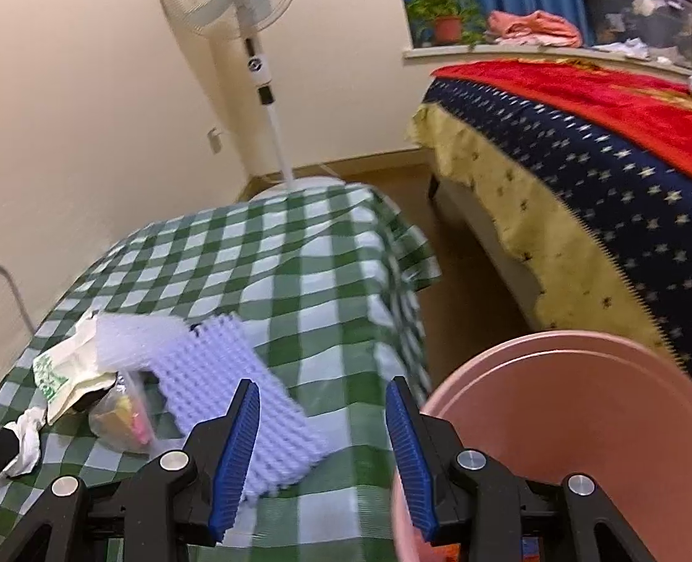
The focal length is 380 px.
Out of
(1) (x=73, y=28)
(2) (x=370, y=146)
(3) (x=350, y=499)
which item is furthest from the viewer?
(2) (x=370, y=146)

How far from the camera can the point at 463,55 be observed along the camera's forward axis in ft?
4.266

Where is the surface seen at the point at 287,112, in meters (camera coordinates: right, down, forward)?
(-0.225, -0.679, 1.411)

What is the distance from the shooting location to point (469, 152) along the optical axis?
69.3 cm

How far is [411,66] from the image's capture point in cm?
133.8

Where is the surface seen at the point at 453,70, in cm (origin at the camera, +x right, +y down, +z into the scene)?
(28.2, -53.8, 83.6)

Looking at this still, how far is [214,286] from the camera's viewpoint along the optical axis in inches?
15.74

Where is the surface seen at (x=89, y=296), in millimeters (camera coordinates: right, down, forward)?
(-354, 17, 440)

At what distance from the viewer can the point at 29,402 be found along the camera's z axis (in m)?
0.274

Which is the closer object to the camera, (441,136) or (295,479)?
(295,479)

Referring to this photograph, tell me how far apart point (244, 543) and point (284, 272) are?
0.864 ft

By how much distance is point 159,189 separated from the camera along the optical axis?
837 millimetres

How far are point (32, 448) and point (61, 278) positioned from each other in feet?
1.160

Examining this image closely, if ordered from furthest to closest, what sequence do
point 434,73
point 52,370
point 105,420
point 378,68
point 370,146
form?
point 370,146 → point 378,68 → point 434,73 → point 52,370 → point 105,420

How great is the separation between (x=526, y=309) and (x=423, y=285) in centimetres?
16.6

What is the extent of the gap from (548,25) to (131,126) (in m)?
1.655

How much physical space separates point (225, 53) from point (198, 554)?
158.4 cm

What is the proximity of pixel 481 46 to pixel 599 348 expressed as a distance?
148.3 cm

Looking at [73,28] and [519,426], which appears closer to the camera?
[519,426]

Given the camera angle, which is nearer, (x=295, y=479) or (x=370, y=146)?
(x=295, y=479)

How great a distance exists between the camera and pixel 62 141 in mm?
492

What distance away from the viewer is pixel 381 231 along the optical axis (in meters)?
0.439

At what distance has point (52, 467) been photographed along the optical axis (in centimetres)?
21.4
